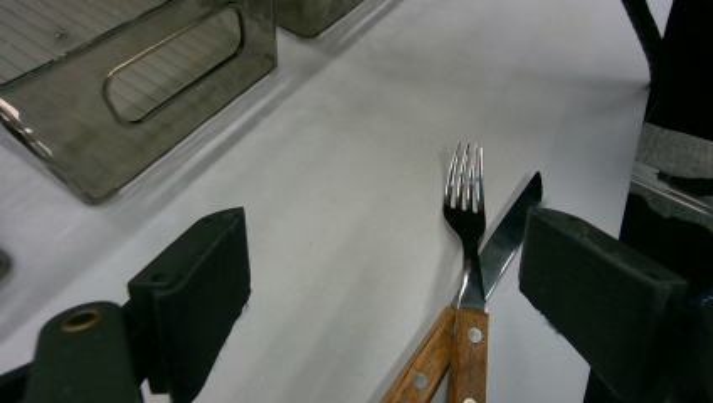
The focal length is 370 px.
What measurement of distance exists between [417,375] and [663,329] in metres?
0.104

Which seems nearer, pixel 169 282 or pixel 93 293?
pixel 169 282

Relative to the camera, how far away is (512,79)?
277 millimetres

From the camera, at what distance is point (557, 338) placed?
0.571 feet

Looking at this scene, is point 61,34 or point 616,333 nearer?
point 616,333

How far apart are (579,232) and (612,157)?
206 mm

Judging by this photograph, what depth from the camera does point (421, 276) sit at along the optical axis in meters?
0.184

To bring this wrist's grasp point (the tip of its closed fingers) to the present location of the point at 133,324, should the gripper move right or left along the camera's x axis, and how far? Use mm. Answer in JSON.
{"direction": "left", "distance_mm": 49}

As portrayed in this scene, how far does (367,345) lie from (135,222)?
0.130m

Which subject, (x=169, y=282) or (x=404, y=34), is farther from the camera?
(x=404, y=34)

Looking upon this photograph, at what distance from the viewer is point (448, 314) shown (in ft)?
0.543

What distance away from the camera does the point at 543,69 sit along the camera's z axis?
28.7 centimetres

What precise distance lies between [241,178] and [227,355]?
0.093 meters

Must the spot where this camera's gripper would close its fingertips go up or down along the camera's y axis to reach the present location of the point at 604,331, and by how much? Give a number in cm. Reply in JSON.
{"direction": "down", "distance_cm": 1.9}

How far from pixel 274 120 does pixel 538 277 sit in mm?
184

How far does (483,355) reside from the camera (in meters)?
0.148

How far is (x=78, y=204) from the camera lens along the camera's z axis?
186mm

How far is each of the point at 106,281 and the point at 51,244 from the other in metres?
0.036

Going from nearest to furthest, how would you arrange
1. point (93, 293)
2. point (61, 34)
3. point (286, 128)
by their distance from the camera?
point (93, 293)
point (286, 128)
point (61, 34)

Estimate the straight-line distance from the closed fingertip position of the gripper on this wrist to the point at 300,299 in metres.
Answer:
0.078

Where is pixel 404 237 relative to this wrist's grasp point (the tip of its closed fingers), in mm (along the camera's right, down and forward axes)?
(16, 12, 81)

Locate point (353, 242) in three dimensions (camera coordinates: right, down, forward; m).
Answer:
(-0.001, 0.021, 0.190)

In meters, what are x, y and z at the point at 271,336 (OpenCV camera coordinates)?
(-0.038, 0.060, 0.162)

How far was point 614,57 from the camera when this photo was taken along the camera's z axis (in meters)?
0.305

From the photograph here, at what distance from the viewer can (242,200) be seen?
197 mm

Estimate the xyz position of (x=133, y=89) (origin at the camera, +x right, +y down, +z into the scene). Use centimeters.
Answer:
(-13.7, -6.9, 22.4)

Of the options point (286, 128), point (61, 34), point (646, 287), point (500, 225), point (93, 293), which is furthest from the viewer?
point (61, 34)
